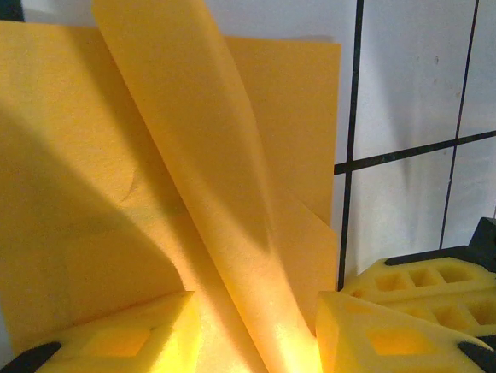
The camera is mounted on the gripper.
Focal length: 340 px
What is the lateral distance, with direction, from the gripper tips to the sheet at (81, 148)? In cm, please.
3.5 cm to the left.
